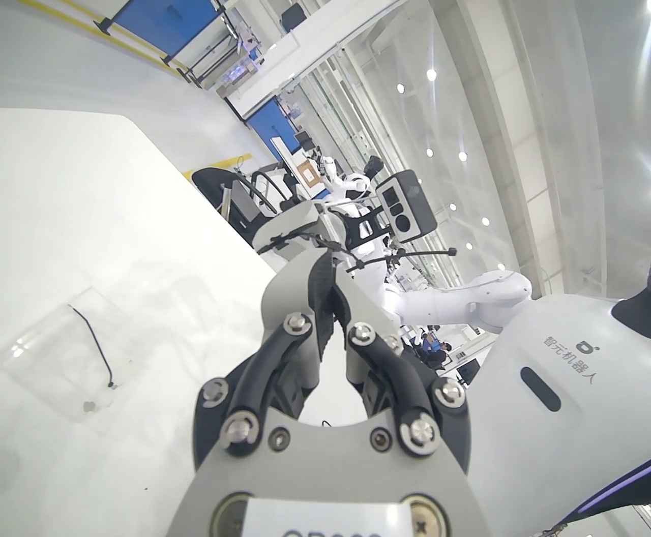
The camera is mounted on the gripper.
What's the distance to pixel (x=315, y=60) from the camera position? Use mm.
Its depth is about 4474 mm.
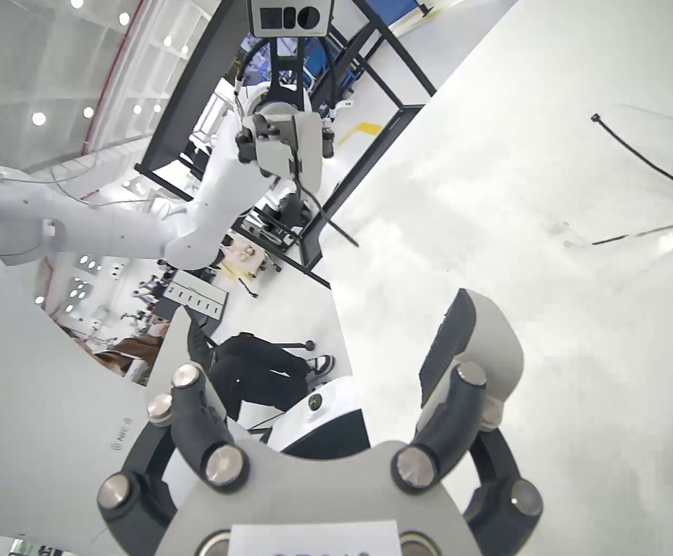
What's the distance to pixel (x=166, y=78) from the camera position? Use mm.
Its depth is about 3978 mm.
